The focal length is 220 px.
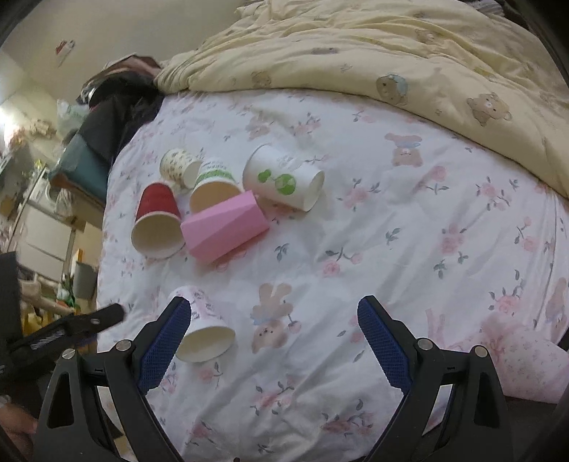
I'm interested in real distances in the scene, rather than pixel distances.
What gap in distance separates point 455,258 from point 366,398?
0.156 metres

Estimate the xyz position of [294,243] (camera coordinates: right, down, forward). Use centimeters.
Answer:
(1.2, 1.5, 25.8)

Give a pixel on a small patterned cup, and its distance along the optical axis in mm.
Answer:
(179, 166), 343 mm

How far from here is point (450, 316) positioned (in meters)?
0.149

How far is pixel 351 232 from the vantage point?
9.38 inches

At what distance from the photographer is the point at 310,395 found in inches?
6.72

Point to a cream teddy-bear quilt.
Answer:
(391,43)

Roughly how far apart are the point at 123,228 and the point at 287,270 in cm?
39.0

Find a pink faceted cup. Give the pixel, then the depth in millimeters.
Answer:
[225, 226], 246 millimeters

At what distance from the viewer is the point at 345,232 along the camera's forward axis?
24.1 cm

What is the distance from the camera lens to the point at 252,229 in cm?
25.8

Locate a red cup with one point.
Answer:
[157,221]

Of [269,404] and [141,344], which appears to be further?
[269,404]

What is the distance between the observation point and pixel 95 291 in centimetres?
115.7

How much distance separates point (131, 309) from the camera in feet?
0.982

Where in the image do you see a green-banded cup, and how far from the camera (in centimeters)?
(214, 184), 26.4 centimeters

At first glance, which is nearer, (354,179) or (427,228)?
(427,228)

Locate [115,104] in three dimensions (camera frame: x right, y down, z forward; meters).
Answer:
(-0.739, -0.575, 0.657)

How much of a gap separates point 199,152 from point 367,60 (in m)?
0.371

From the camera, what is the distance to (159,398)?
0.682 feet

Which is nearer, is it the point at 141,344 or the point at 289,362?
the point at 141,344

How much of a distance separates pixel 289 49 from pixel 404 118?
0.980ft
